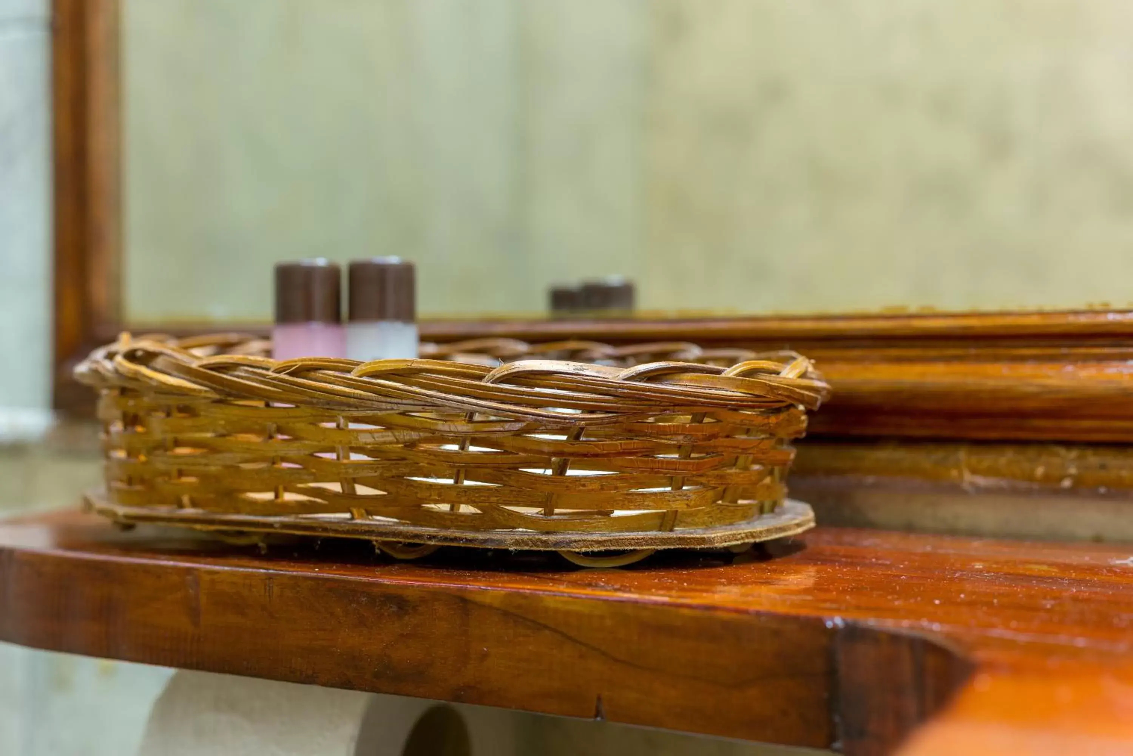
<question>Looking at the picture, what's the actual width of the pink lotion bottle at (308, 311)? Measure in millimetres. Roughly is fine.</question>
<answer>I'd say 28 mm.</answer>
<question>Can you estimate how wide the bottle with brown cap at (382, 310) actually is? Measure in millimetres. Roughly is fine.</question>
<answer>29 mm, roughly.</answer>
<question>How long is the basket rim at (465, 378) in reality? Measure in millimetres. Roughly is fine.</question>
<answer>About 270 mm, I think.</answer>
